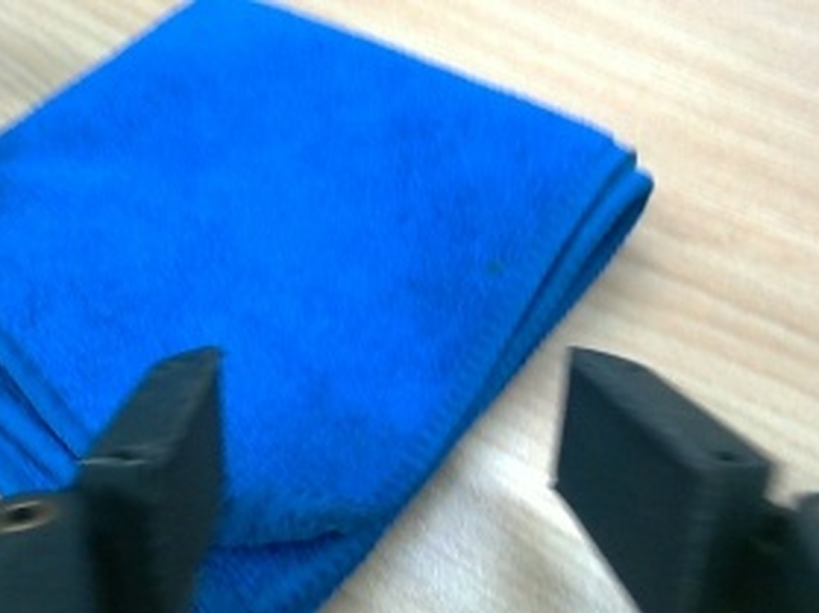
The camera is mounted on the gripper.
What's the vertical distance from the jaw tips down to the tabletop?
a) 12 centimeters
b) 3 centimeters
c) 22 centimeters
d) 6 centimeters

b

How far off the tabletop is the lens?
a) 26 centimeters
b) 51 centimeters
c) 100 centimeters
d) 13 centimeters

d

